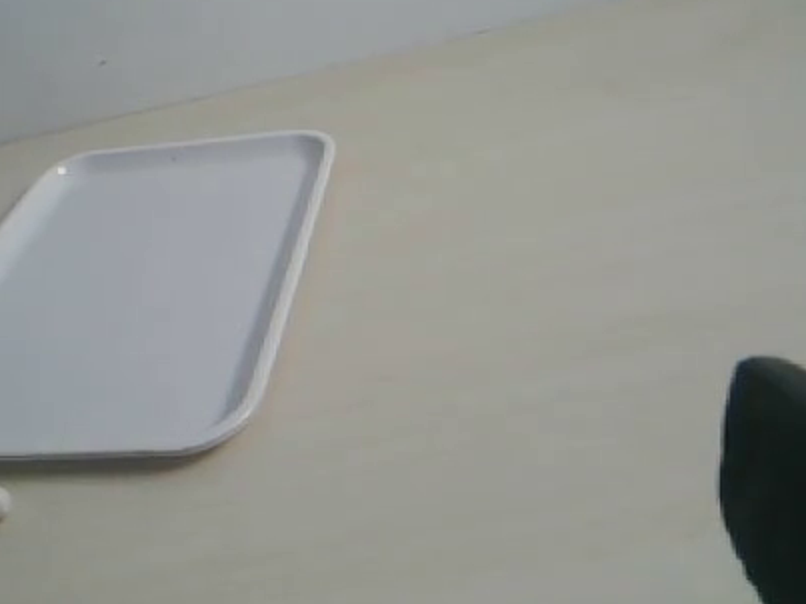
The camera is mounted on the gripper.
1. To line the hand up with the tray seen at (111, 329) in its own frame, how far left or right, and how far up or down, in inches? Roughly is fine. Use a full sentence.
The alignment correction needed for the tray seen at (111, 329) in the gripper frame is 4in to the left and 7in down.
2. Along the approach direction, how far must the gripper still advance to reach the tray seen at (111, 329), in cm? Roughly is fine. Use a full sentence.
Along the tool axis, the tray seen at (111, 329) sits beyond the tool tip by 33cm.
